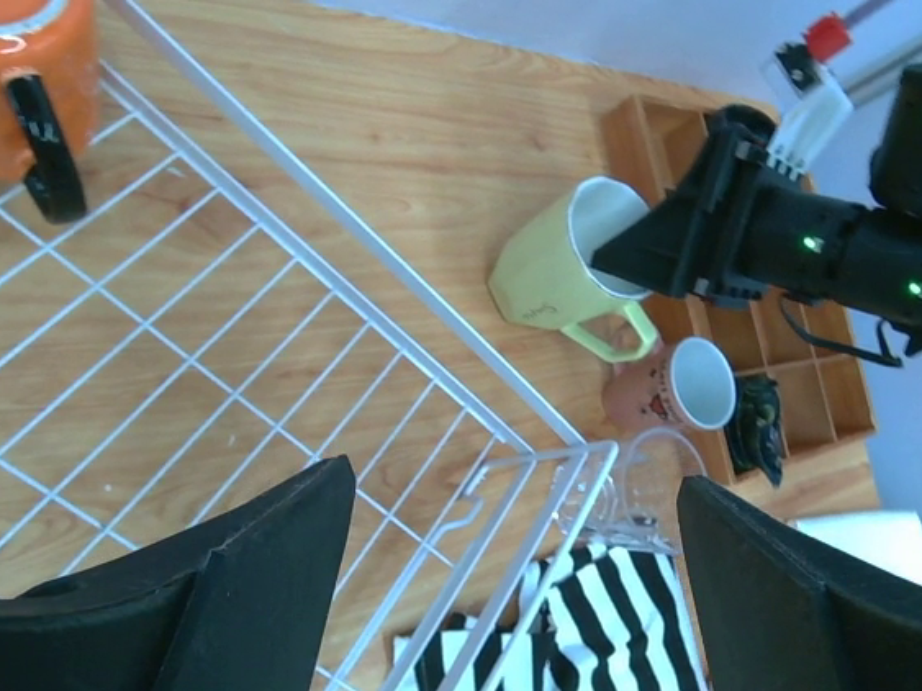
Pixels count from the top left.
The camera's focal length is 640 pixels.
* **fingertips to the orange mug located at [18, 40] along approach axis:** 16 cm.
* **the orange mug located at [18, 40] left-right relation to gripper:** Left.
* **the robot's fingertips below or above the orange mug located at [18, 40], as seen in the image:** Below.
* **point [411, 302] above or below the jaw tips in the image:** Above.
